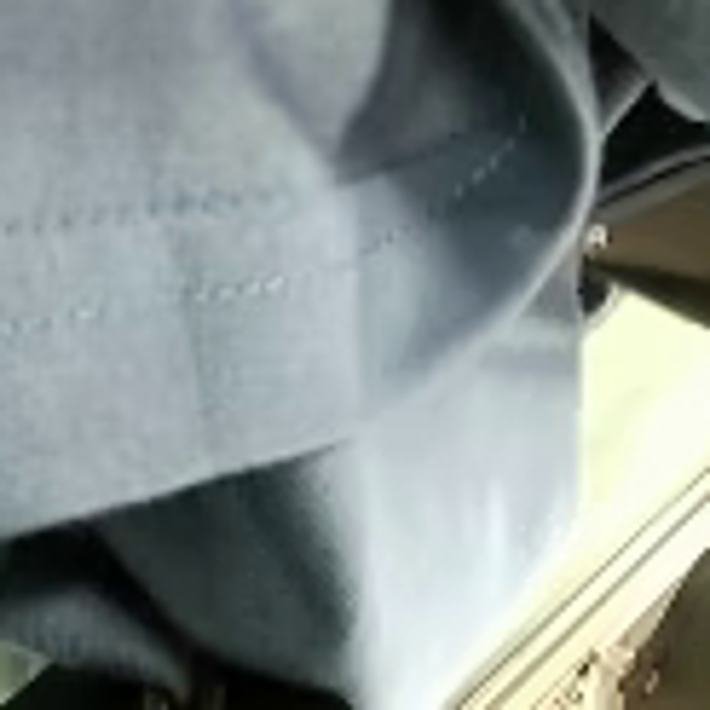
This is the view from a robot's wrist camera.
Tell me the distance from the camera to the spot at pixel column 678, row 707. A rough figure will do. Tell me briefly.
Around 17 in.

what is distance of the spot at pixel column 608, row 505 to the camera
A rough figure will do. Tell me briefly.
Maybe 16 in.

What is the distance between the spot at pixel column 643, row 499 and the spot at pixel column 678, row 551, measured point to point? A rough figure will do. Tell me briefly.
Straight line: 1 in.

Along the viewing direction, how far away is the spot at pixel column 678, row 551? A rough figure will do. Tell me briefly.
18 in.

Could you work out the distance between the spot at pixel column 608, row 505 and the spot at pixel column 614, row 395? A rough figure will do. Tell me briefly.
2 in

Estimate the distance from the camera to the spot at pixel column 695, row 401. A rough figure will do. Answer in a sentence.
The camera is 17 in from the spot at pixel column 695, row 401.

